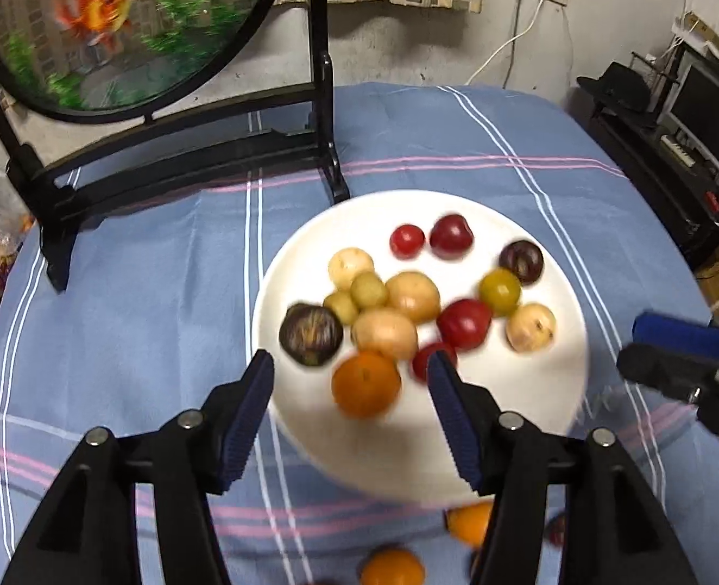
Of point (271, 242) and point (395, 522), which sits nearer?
point (395, 522)

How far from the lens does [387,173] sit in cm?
34.6

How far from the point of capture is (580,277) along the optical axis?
27.8 centimetres

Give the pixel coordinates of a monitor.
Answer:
[718, 112]

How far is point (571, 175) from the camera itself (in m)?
0.35

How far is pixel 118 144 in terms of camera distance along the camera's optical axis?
9.45 inches

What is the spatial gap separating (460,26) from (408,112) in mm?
662

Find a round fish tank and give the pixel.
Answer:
(121, 12)

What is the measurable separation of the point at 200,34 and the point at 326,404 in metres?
0.31

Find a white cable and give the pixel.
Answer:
[506, 44]

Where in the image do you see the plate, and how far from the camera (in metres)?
(556, 403), 0.207 metres

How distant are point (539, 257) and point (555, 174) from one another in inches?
7.01

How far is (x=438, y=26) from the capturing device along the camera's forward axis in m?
0.72

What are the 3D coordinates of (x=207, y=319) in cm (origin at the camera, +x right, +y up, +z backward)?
(-12.4, -2.4, -25.3)

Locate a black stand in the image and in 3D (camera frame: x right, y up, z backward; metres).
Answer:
(185, 157), at (-0.181, 0.138, -0.294)

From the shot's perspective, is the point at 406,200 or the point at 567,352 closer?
the point at 567,352

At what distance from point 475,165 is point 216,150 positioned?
28.8 centimetres

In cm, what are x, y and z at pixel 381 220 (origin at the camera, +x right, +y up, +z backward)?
(2.0, 6.4, -29.2)

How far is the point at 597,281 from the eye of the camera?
0.903 ft

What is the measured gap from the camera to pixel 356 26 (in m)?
0.70

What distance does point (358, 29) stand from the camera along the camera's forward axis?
713 millimetres
